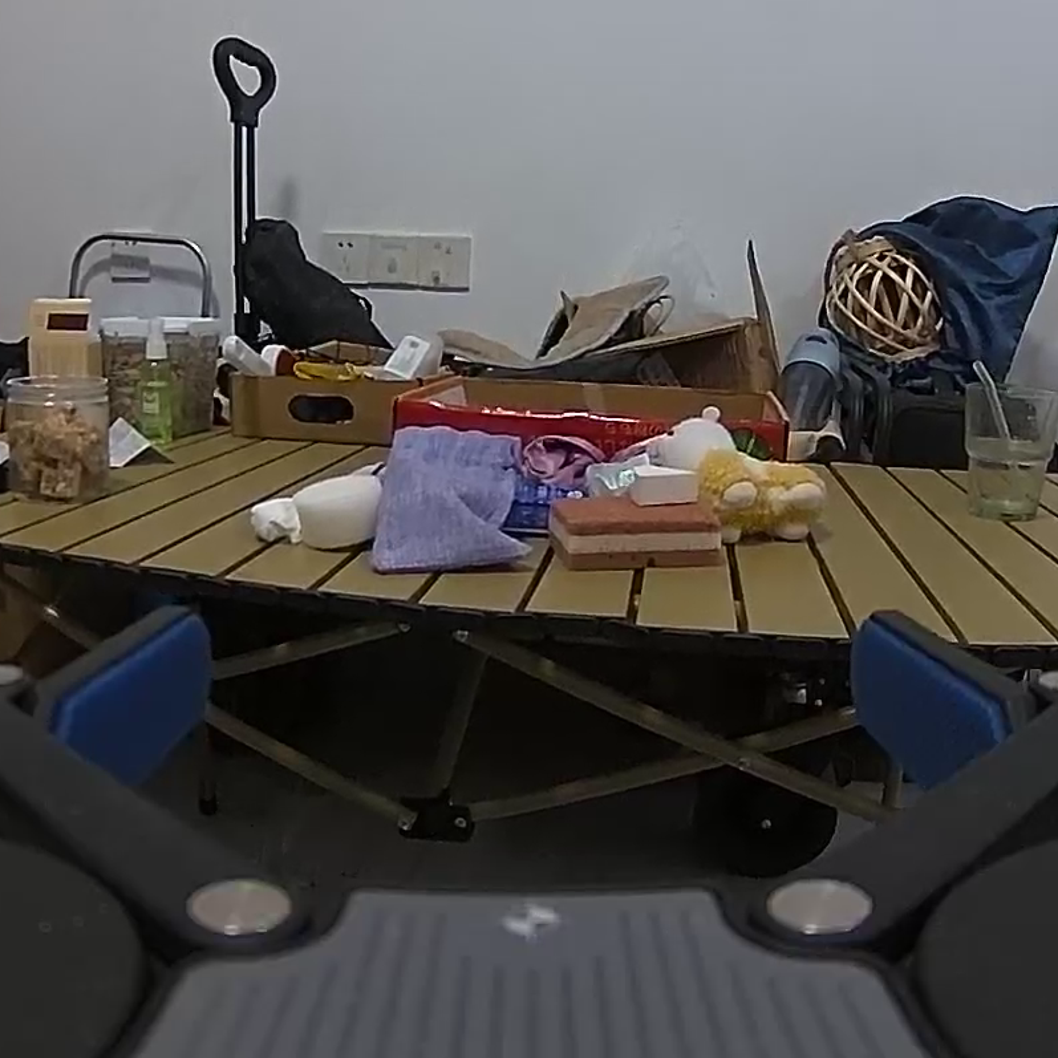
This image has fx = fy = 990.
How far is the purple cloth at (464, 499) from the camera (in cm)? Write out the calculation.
True span ≈ 8.5 cm
Opposite edges: (380, 499), (513, 499)
Apparent span = 513 − 380 = 133 px
Distance = focal length × true span ÷ apparent span = 990 × 8.5 ÷ 133 = 63.3 cm
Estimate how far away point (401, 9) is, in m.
1.58
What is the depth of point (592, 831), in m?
1.11
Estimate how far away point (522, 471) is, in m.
0.67
